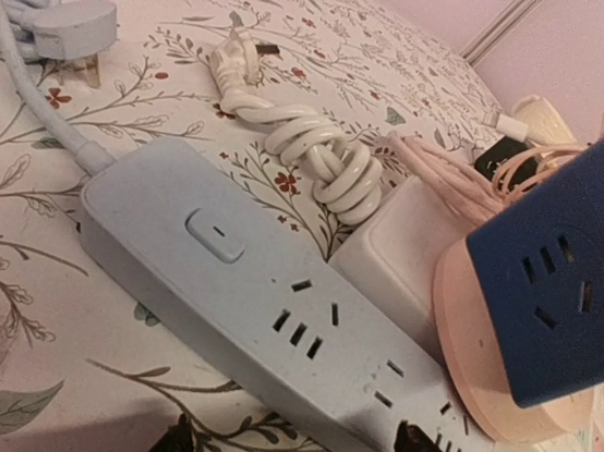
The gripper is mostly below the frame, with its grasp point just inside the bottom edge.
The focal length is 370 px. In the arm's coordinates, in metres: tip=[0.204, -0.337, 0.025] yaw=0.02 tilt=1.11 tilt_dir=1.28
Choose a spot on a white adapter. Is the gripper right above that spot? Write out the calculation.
White adapter: at (234, 285)
Going straight down, the gripper lands at: (261, 447)
Error right in the image ≈ -0.023 m
Error up in the image ≈ 0.041 m
Image right, in the arm's axes = (cos(yaw), sin(yaw)) = (cos(0.02), sin(0.02)) = (1.000, 0.020)
Image up, in the arm's axes = (-sin(yaw), cos(yaw)) = (-0.020, 1.000)
Move = error right × image right + error up × image up = -0.023 × (1.000, 0.020) + 0.041 × (-0.020, 1.000) = (-0.024, 0.041) m
Target = tip + move = (0.204, -0.337) + (-0.024, 0.041) = (0.180, -0.296) m
Distance to move = √((-0.024)² + 0.041²) = 0.048 m
Lined up (within 0.02 m)? 0.048 ≥ 0.02, so no
